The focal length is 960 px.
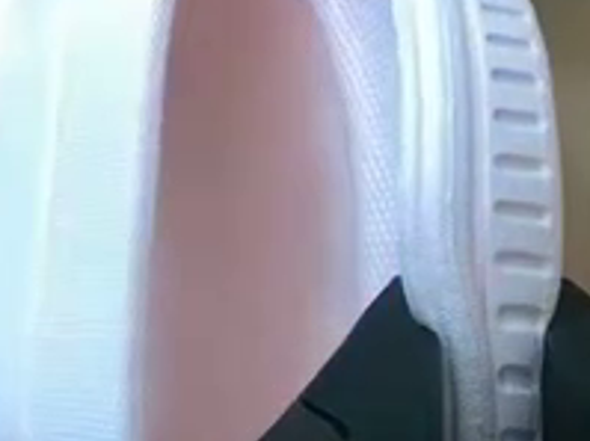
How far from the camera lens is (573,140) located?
16.2cm

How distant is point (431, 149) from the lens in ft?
0.319

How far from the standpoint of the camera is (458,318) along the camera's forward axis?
3.58 inches

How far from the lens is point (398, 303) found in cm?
9.3
